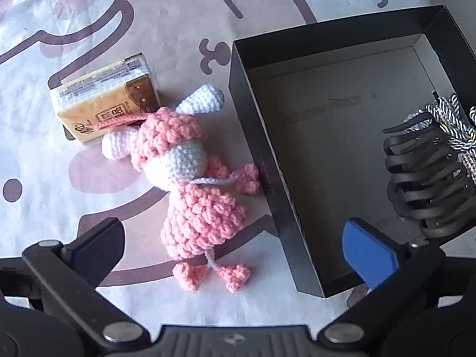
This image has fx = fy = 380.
Query: To move the pink crochet doll off the picture by the shortest route, should it be slid right or left?
Result: Left
Query: To move the pink crochet doll toward the frame edge it is already nearest, should the wrist yaw right or left?
Result: Right
Query: If a banner gradually covered the image from the bottom up, which of the tan tissue pack or the pink crochet doll would be hidden first?
Result: The pink crochet doll
